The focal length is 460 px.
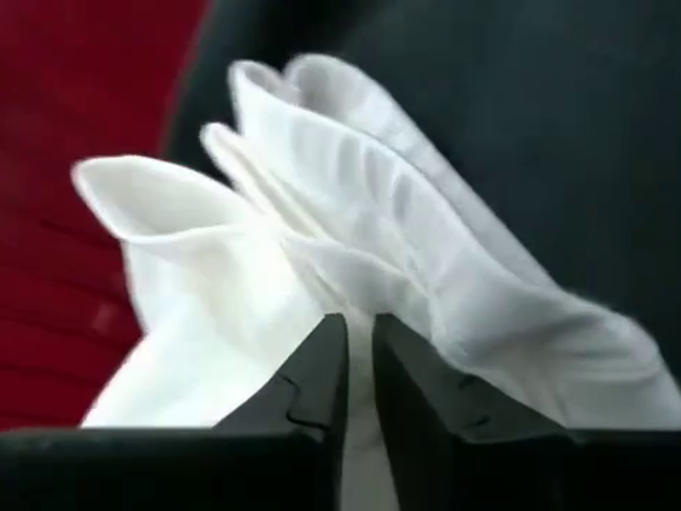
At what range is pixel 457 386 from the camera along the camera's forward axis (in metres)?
0.070

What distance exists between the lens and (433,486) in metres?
0.069

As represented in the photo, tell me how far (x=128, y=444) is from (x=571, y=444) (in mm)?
35

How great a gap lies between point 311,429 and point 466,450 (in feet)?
0.063

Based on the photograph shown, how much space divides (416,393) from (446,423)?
1.2 cm

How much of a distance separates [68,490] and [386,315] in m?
0.076

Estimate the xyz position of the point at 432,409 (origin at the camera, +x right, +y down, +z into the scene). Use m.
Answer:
(0.013, 0.022, 0.067)

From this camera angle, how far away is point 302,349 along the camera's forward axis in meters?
0.083

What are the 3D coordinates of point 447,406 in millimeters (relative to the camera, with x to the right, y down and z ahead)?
(15, 21, 65)

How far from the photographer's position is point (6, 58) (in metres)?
0.253

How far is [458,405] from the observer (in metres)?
0.065

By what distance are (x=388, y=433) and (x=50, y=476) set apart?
0.070 metres

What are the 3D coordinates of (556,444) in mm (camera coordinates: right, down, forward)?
(18, 16, 40)

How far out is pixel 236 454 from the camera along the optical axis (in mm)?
34

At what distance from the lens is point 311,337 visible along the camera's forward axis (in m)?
0.089

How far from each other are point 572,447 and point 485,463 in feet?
0.055

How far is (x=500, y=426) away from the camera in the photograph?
5.9 cm

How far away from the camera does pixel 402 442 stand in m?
0.085
